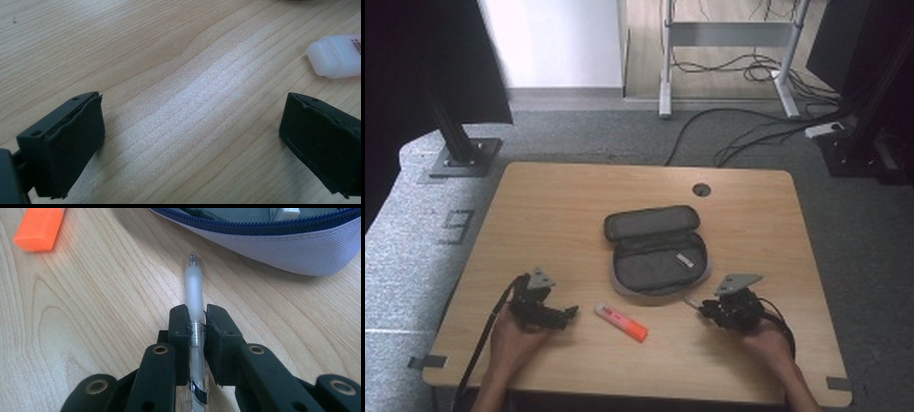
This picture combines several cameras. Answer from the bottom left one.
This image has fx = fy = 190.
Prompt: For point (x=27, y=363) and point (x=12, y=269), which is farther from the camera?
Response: Point (x=12, y=269)

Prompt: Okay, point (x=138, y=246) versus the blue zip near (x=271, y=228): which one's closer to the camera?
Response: The blue zip near (x=271, y=228)

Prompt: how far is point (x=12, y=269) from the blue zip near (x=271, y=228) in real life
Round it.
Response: About 18 cm

